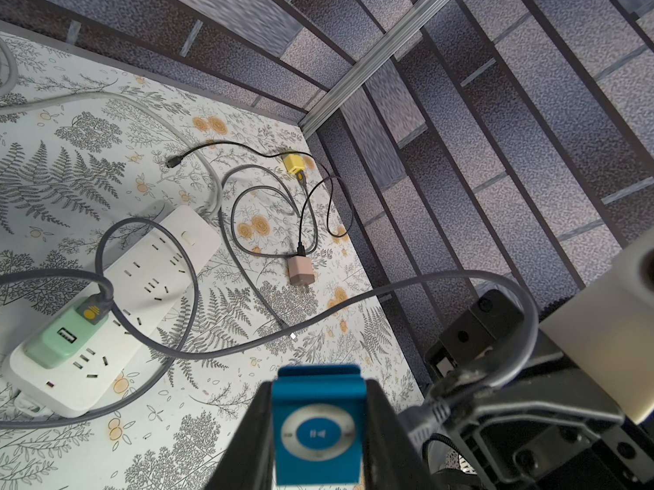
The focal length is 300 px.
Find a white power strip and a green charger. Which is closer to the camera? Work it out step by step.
White power strip: at (148, 276), depth: about 31.7 cm
Green charger: at (72, 328), depth: about 21.5 cm
Comparison: 21.5 < 31.7
Closer to the camera: green charger
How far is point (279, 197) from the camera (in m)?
0.60
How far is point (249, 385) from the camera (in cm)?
37.5
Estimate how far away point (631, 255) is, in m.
0.13
